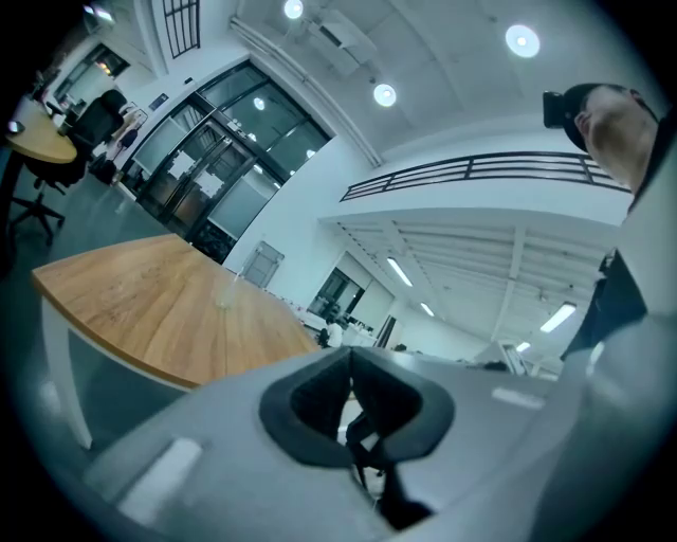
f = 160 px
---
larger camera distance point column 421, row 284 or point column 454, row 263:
point column 421, row 284
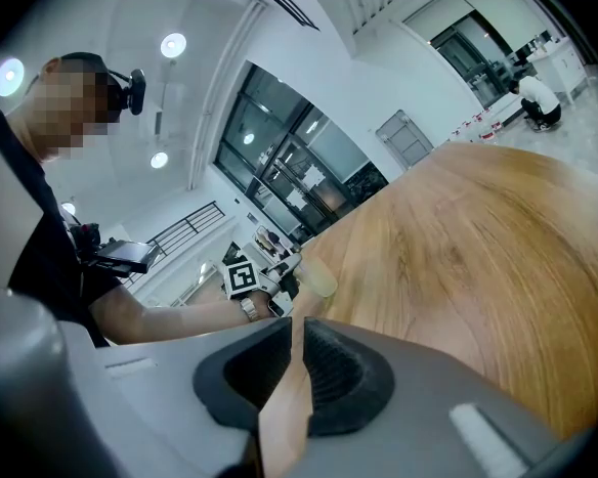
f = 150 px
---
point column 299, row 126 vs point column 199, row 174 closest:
point column 299, row 126
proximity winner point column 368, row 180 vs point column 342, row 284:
point column 342, row 284
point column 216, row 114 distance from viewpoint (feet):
9.0
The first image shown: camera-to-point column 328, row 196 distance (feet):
10.7
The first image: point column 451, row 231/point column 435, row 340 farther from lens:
point column 435, row 340
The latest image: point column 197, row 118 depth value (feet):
9.0
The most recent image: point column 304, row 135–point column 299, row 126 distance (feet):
0.7
